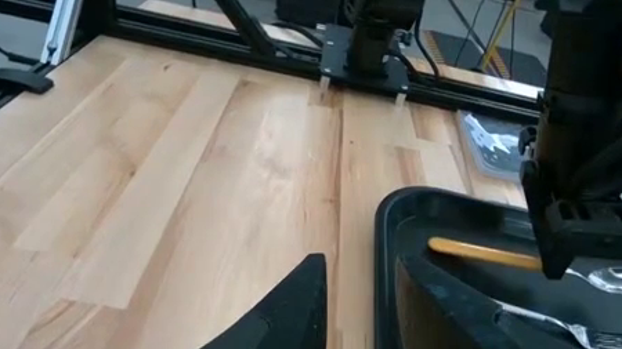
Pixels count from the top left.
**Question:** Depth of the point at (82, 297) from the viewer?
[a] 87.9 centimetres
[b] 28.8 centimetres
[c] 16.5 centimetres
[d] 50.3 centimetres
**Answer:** b

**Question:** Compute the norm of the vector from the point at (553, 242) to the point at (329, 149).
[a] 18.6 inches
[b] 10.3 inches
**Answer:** b

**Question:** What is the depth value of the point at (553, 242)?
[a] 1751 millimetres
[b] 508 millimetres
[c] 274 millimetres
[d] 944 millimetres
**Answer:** c

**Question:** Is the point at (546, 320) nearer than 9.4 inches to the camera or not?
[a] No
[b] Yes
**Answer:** a

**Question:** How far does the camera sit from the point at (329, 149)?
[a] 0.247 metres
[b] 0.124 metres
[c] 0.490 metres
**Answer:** c

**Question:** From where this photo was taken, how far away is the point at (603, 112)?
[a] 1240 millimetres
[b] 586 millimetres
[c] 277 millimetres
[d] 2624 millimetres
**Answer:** c

